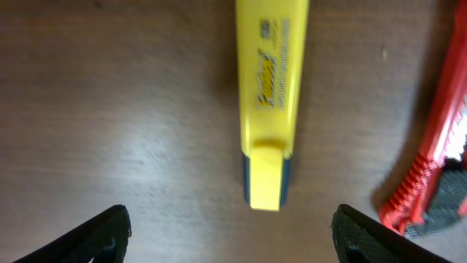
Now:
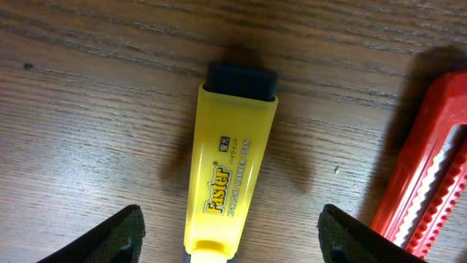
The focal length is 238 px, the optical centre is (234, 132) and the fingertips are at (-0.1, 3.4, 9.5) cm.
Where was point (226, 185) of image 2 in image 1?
[273, 74]
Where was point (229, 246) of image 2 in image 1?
[283, 142]
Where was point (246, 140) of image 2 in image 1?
[284, 19]
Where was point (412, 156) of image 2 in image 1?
out of view
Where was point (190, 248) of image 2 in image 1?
[248, 149]
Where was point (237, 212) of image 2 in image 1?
[287, 104]
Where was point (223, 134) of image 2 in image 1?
[262, 16]
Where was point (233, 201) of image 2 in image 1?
[282, 92]
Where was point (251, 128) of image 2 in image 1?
[287, 5]
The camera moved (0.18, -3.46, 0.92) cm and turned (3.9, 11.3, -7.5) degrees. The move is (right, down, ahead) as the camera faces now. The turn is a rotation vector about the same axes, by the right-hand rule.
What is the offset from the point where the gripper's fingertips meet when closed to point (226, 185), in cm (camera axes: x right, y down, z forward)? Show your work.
Match in image 1: (273, 74)
Lens distortion: small
Corrected for the turn = (273, 74) rotated by (-3.9, -11.3, 7.5) degrees = (232, 94)
Parallax in y = 94 - 185 = -91 px
Pixels from centre = 94 - 132 = -38 px
Depth = (focal length * move down - pixels from centre * move ahead) / parallax = (238 * (-3.46) - (-38) * 0.92) / (-91) = (-823.48 - (-34.96)) / (-91) = -788.52 / (-91) = 8.7 cm
Right of the camera = (x - centre x) * depth / focal length = (226 - 234) * 8.7 / 238 = -0.3 cm
Down from the camera = (y - centre y) * depth / focal length = (185 - 132) * 8.7 / 238 = 1.9 cm
Offset = (right, down, depth) - fingertips = (-0.3, 1.9, 8.7) - (-0.1, 3.4, 9.5) = (-0.2, -1.5, -0.8) cm
Between the fingers? maybe
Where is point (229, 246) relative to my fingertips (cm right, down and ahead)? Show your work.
Match in image 1: (283, 142)
Lens distortion: small
Corrected for the turn = (283, 142) rotated by (-3.9, -11.3, 7.5) degrees = (233, 161)
Parallax in y = 161 - 246 = -85 px
Pixels from centre = 161 - 132 = 29 px
Depth = (focal length * move down - pixels from centre * move ahead) / parallax = (238 * (-3.46) - 29 * 0.92) / (-85) = (-823.48 - 26.68) / (-85) = -850.16 / (-85) = 10.0 cm
Right of the camera = (x - centre x) * depth / focal length = (229 - 234) * 10.0 / 238 = -0.2 cm
Down from the camera = (y - centre y) * depth / focal length = (246 - 132) * 10.0 / 238 = 4.8 cm
Offset = (right, down, depth) - fingertips = (-0.2, 4.8, 10.0) - (-0.1, 3.4, 9.5) = (-0.1, 1.4, 0.5) cm
Between the fingers? maybe
